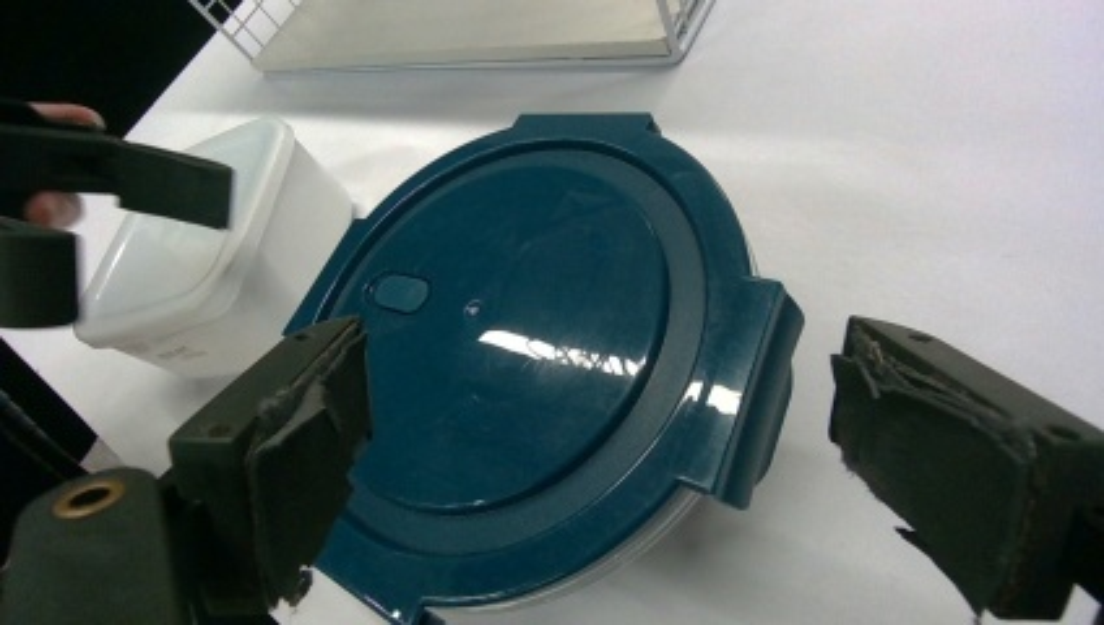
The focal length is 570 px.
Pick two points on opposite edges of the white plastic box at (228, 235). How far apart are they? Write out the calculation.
Real span ≈ 12.9 cm
Opposite edges: (152, 361), (290, 134)
Span in pixels = √((290 − 152)² + (361 − 134)²) = 266 px
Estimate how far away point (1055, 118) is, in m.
0.189
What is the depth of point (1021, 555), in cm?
6.1
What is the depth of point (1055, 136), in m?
0.186
